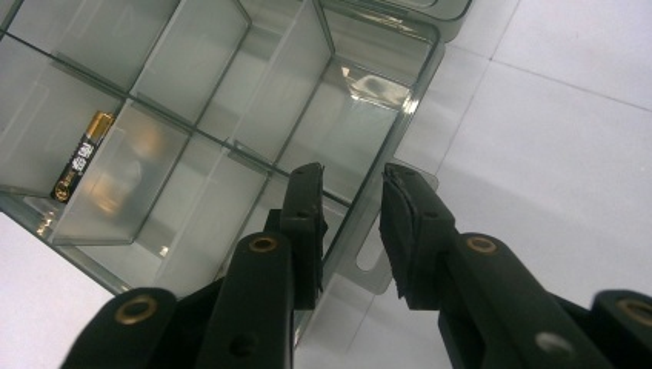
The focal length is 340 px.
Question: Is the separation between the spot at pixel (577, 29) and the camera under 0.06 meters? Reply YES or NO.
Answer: NO

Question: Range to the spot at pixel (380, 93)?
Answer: about 0.151 meters

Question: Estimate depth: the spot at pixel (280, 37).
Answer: about 0.166 meters

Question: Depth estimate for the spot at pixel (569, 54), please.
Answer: about 0.136 meters

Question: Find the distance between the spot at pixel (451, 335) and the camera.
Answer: about 0.068 meters

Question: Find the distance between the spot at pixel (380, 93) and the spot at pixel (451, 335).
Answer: about 0.110 meters

